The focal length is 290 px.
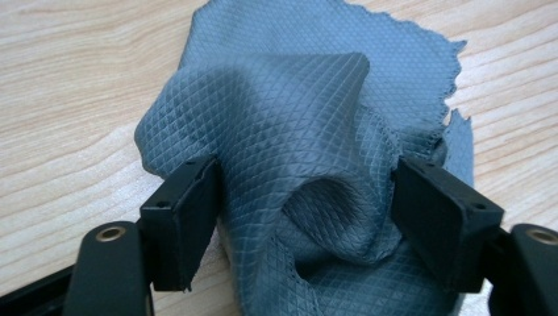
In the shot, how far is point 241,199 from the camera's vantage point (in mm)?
79

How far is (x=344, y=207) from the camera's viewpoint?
8.4cm

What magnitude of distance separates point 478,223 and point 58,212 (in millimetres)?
145

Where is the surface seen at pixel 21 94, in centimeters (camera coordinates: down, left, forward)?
(-3.1, 12.6, 13.8)

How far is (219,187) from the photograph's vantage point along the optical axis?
91mm

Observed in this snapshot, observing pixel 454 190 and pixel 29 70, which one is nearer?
pixel 454 190

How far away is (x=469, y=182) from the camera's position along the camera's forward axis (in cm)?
9.9

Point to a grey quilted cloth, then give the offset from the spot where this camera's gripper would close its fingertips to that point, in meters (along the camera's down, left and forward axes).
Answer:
[283, 111], offset (-0.020, 0.008, -0.039)

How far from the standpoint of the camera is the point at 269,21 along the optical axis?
14.2 centimetres

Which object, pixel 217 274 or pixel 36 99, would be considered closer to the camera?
pixel 217 274

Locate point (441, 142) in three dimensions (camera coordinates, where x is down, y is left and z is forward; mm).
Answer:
(-6, -61, 106)

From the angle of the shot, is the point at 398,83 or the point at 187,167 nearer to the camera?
the point at 187,167

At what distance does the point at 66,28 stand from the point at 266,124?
0.493ft

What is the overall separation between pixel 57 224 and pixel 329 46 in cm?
14.1

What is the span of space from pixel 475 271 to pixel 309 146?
4.7cm

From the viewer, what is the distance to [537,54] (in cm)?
13.7

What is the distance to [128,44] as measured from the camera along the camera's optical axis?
14.8 centimetres

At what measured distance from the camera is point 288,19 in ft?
0.467
